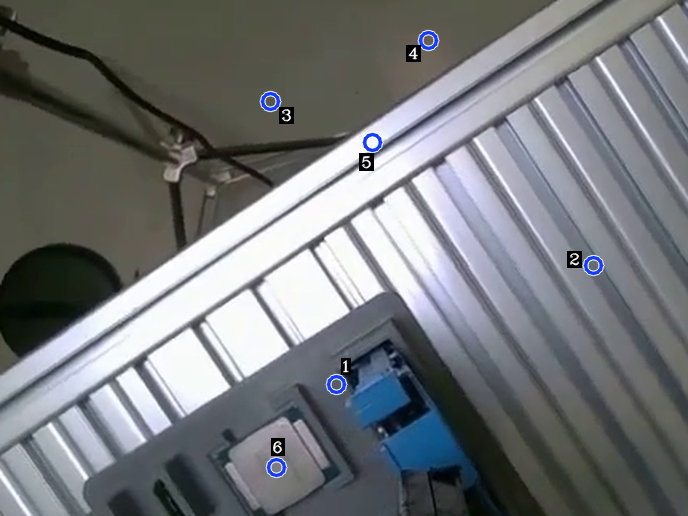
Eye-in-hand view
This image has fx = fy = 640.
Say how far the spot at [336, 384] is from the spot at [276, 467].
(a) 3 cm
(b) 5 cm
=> (b) 5 cm
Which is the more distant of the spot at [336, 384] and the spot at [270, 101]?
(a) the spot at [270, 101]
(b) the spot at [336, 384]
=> (a) the spot at [270, 101]
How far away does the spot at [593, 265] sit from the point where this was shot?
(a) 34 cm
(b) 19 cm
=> (a) 34 cm
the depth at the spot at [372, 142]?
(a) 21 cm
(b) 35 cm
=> (b) 35 cm
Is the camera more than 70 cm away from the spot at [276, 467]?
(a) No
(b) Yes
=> (a) No
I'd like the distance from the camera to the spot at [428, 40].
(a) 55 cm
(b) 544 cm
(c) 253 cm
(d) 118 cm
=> (d) 118 cm
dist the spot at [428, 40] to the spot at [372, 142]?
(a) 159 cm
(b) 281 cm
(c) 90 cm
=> (c) 90 cm
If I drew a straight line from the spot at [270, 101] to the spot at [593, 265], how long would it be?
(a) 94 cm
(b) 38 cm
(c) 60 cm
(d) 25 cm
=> (a) 94 cm
